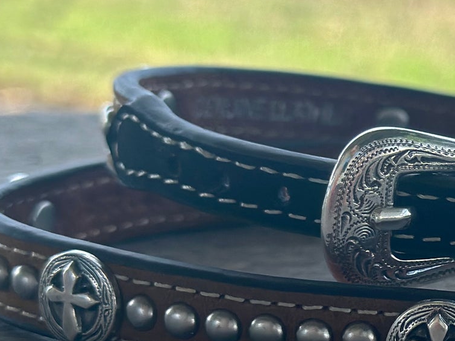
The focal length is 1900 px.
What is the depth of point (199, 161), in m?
0.380
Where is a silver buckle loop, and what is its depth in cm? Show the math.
Position in the image: (376, 208)
Endpoints: (337, 279), (433, 136)
Apparent size = sqrt((433 - 337)**2 + (279 - 136)**2) = 172 px
Real size ~ 3.2 cm
Distance = focal length * real size / apparent size = 1900 * 3.2 / 172 = 35.3 cm
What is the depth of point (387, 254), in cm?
36.1
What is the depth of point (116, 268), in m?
0.364
